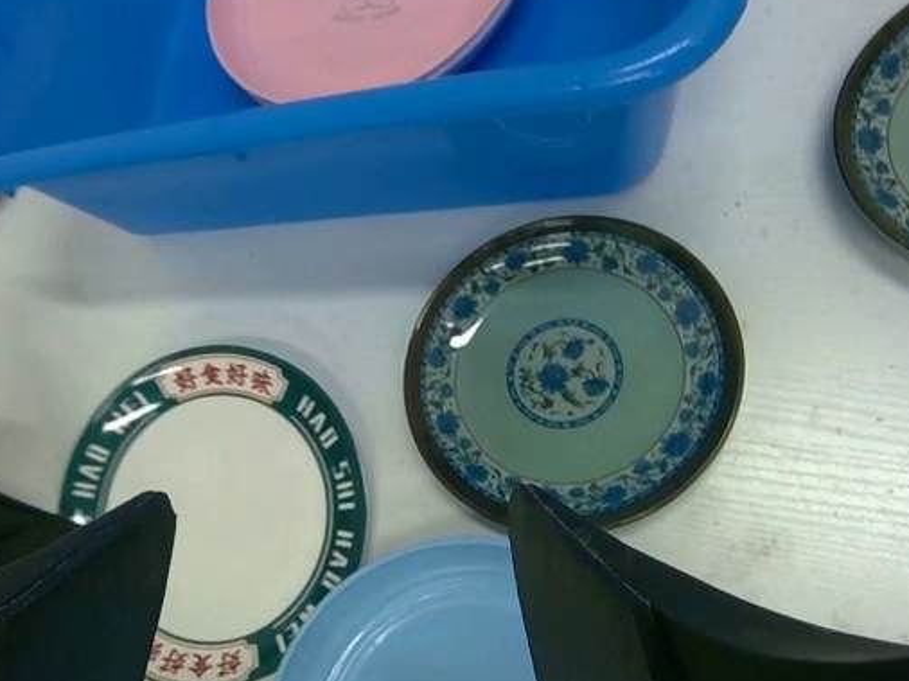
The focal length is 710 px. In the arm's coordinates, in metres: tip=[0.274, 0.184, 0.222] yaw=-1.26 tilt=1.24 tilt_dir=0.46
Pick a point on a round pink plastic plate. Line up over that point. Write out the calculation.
Round pink plastic plate: at (295, 36)
Where the gripper would land: (531, 584)
Error right in the picture ≈ -0.106 m
Error up in the picture ≈ 0.329 m
Picture right, in the arm's axes = (cos(yaw), sin(yaw)) = (cos(-1.26), sin(-1.26)) = (0.306, -0.952)
Picture up, in the arm's axes = (-sin(yaw), cos(yaw)) = (0.952, 0.306)
Move = error right × picture right + error up × picture up = -0.106 × (0.306, -0.952) + 0.329 × (0.952, 0.306) = (0.281, 0.202) m
Target = tip + move = (0.274, 0.184) + (0.281, 0.202) = (0.555, 0.386) m
Distance to move = √(0.281² + 0.202²) = 0.346 m
Lined up already (within 0.02 m)? 0.346 ≥ 0.02, so no
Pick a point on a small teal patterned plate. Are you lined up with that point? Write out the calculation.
Small teal patterned plate: at (886, 108)
Where the gripper would land: (531, 584)
Error right in the picture ≈ 0.172 m
Error up in the picture ≈ 0.188 m
Picture right, in the arm's axes = (cos(yaw), sin(yaw)) = (cos(-1.26), sin(-1.26)) = (0.306, -0.952)
Picture up, in the arm's axes = (-sin(yaw), cos(yaw)) = (0.952, 0.306)
Move = error right × picture right + error up × picture up = 0.172 × (0.306, -0.952) + 0.188 × (0.952, 0.306) = (0.232, -0.106) m
Target = tip + move = (0.274, 0.184) + (0.232, -0.106) = (0.506, 0.078) m
Distance to move = √(0.232² + (-0.106)²) = 0.255 m
Lined up (within 0.02 m)? 0.255 ≥ 0.02, so no
